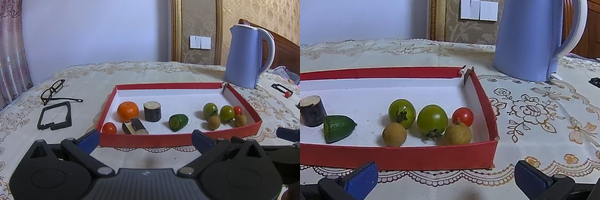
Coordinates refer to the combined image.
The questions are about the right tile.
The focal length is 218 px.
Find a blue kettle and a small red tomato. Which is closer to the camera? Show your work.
Blue kettle: pixel (539, 26), depth ≈ 36.8 cm
Small red tomato: pixel (463, 116), depth ≈ 24.8 cm
Compare the depths: 24.8 < 36.8
Answer: small red tomato
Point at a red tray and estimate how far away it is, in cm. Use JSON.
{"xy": [391, 157], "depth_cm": 18.3}
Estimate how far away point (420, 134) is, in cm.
24.8
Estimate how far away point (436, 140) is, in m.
0.238
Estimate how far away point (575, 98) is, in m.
0.359
